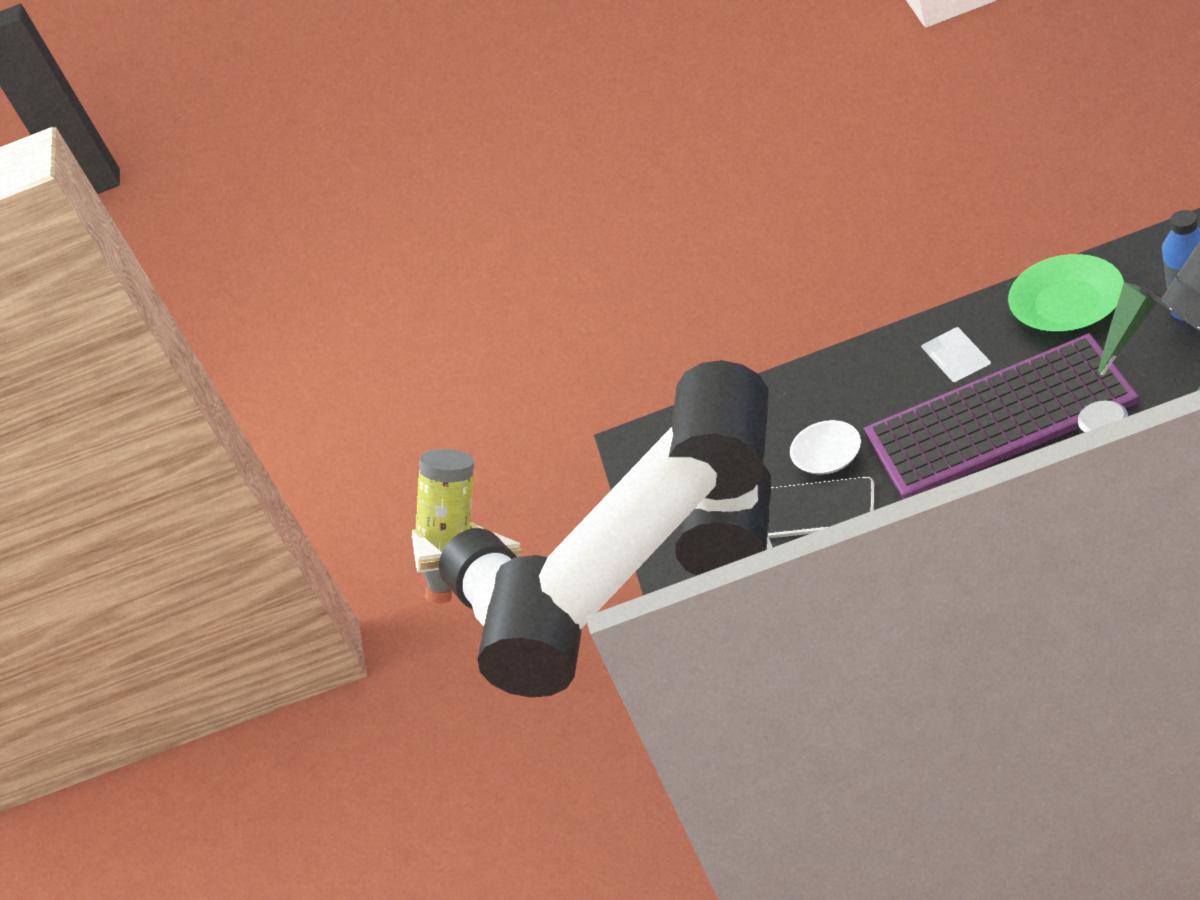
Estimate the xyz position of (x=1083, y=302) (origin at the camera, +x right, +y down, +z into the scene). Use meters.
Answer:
(0.607, -0.185, 2.335)

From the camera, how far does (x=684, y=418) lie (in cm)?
189.6

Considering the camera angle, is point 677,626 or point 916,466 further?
point 916,466

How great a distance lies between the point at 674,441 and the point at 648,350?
165.4 cm

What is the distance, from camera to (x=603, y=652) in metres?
1.54

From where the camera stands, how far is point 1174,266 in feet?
7.25

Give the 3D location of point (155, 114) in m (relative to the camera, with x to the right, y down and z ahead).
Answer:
(-1.137, -0.858, 4.756)

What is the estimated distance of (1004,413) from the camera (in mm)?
2225

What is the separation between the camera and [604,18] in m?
4.42

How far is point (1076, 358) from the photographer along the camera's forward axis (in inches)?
88.69

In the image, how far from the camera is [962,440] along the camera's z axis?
2215mm

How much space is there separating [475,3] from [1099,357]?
9.102ft

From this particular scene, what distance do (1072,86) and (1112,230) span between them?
462mm

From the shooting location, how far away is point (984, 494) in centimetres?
151.2

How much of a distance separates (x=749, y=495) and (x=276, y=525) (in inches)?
46.01

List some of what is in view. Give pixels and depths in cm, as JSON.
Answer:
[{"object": "bottle", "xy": [443, 506], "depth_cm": 205.4}, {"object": "keyboard", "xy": [995, 416], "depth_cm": 222.6}]

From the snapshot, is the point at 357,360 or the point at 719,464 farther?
the point at 357,360

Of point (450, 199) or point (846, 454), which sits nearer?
point (846, 454)
